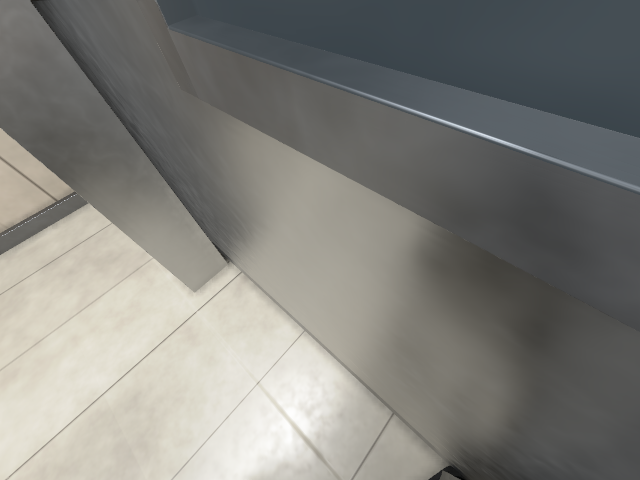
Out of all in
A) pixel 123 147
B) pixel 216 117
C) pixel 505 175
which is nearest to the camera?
pixel 505 175

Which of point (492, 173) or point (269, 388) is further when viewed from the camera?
point (269, 388)

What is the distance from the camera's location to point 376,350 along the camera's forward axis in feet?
1.934

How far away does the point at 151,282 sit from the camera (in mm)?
1491

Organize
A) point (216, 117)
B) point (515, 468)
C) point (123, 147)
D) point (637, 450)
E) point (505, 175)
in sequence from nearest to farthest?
point (505, 175) < point (637, 450) < point (216, 117) < point (515, 468) < point (123, 147)

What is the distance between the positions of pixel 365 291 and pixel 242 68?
322 mm

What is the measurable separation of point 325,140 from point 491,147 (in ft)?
0.316

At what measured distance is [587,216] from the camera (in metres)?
0.096

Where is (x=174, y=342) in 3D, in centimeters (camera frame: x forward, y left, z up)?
(128.7, 71.6, -50.4)

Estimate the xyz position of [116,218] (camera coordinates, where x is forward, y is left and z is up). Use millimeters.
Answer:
(927, 721, 76)

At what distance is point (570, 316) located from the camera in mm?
178

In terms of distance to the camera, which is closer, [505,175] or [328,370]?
[505,175]

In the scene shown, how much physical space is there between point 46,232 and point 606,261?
259.0 cm

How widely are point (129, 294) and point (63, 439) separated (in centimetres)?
64.4

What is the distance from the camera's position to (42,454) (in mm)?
1071

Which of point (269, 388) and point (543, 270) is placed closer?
point (543, 270)

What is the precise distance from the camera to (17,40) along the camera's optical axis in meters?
0.578

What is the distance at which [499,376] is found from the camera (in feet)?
0.969

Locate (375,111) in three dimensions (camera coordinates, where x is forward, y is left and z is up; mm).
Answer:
(129, -27, 63)

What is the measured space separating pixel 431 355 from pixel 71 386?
1630 mm

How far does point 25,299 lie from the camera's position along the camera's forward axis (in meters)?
1.493

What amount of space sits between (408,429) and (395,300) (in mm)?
973

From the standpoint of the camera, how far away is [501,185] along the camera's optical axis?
11.1 centimetres
